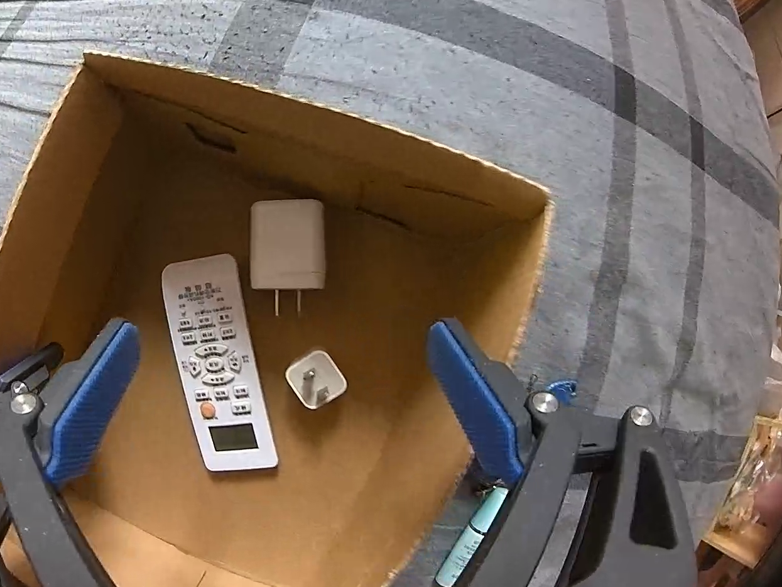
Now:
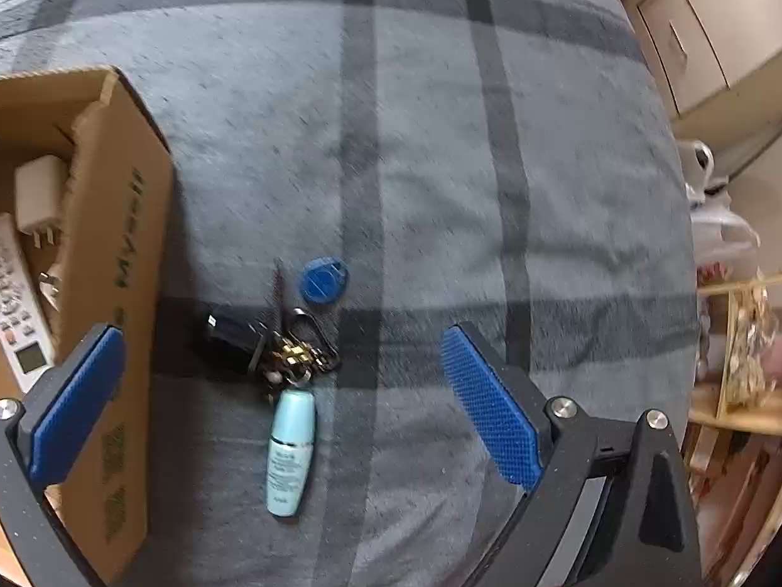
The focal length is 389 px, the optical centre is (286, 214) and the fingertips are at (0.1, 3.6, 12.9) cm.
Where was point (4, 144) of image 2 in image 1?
[239, 160]
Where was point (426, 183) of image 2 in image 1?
[643, 323]
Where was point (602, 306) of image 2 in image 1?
[699, 439]
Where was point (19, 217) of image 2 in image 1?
[256, 271]
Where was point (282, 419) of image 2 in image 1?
[484, 510]
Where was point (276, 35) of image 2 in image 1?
[564, 130]
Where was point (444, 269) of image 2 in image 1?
[632, 398]
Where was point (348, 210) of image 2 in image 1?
[590, 337]
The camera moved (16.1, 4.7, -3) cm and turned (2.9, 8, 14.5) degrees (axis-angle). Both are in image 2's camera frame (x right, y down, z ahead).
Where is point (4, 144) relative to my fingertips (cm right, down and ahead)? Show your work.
In image 1: (239, 160)
Lens distortion: too large to triangulate
Depth by eye ≈ 24.6 cm
Right of the camera ≈ -22.4 cm
Down from the camera ≈ -5.6 cm
Offset = (right, down, depth) - fingertips = (-22.4, -5.6, 24.6) - (0.1, 3.6, 12.9) = (-22.5, -9.2, 11.7) cm
Would the fingertips close on that exact spot? no
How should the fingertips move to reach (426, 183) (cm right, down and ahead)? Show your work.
In image 1: (643, 323)
Lens distortion: too large to triangulate
Depth by eye ≈ 25.6 cm
Right of the camera ≈ 9.7 cm
Down from the camera ≈ -2.1 cm
Offset = (right, down, depth) - fingertips = (9.7, -2.1, 25.6) - (0.1, 3.6, 12.9) = (9.6, -5.7, 12.7) cm
Would the fingertips close on that exact spot? no
